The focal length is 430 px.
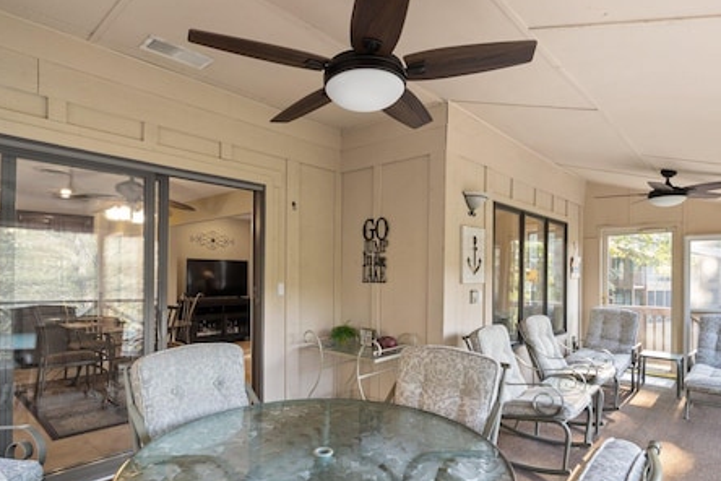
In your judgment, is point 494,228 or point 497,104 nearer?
point 497,104

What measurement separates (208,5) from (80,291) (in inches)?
81.2

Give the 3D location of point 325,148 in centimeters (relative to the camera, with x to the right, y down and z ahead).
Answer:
(-35, -91, 451)

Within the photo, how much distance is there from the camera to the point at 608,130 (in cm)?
355

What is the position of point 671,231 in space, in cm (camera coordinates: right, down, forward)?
(427, -10, 586)

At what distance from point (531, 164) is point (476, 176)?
135cm

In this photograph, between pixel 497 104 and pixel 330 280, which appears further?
pixel 330 280

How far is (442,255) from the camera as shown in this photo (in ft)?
12.1

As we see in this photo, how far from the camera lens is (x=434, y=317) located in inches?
146

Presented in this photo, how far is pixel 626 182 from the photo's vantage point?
5.72m

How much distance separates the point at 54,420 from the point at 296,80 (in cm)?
300

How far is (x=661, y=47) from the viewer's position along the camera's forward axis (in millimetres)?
2127

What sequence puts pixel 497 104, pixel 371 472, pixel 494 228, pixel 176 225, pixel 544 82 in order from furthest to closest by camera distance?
pixel 176 225
pixel 494 228
pixel 497 104
pixel 544 82
pixel 371 472

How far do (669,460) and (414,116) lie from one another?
3323 millimetres

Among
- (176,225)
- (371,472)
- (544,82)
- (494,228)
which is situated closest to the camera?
(371,472)

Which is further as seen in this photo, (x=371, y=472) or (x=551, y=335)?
(x=551, y=335)

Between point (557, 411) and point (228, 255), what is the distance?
24.3 ft

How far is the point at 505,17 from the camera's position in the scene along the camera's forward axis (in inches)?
87.6

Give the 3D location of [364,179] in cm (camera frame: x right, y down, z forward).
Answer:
(5, -59, 441)

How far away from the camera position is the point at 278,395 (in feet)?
12.9

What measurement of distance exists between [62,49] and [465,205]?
316 centimetres

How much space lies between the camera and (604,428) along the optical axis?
3.93m

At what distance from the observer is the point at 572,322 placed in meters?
6.10
